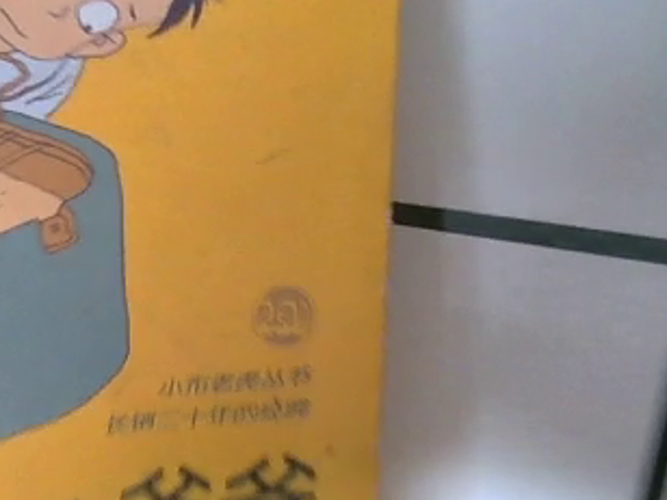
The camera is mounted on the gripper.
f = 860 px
Question: how far is it the spot at (520,174) to the spot at (237,269)
[cm] Reply in plain English.
Answer: The 3D distance between the spot at (520,174) and the spot at (237,269) comes to 4.8cm.

Question: Please report the distance between the lens and the spot at (447,109). [cm] Reply in plain English.
Answer: In this image, the depth of the spot at (447,109) is roughly 15.2cm.

Question: How much distance lies between the spot at (468,304) and the spot at (663,213), point to point? [cm] Reply in plain English.
Answer: The estimated distance from the spot at (663,213) to the spot at (468,304) is 3.1cm.

Question: Which sits closer to the camera, the spot at (241,9) or the spot at (22,472), in this frame? Reply in plain English.
Answer: Looking at the spot at (241,9) and the spot at (22,472), what sits nearer the lens is the spot at (22,472).

Question: Estimate the distance from the camera to the spot at (468,304). [cm] Reply in plain English.
Answer: From where the picture was taken, the spot at (468,304) is about 14.3cm away.

Question: Camera-to-spot at (237,269) range? [cm] Reply in plain English.
Answer: The spot at (237,269) appears at a camera distance of 13.6cm.

Question: need distance the spot at (22,472) to the spot at (241,9)
[cm] Reply in plain English.
Answer: The spot at (241,9) lies at a distance from the spot at (22,472) of about 8.4cm.

Question: Camera distance of the spot at (520,174)? [cm] Reply in plain English.
Answer: The distance from the camera to the spot at (520,174) is 14.5cm.

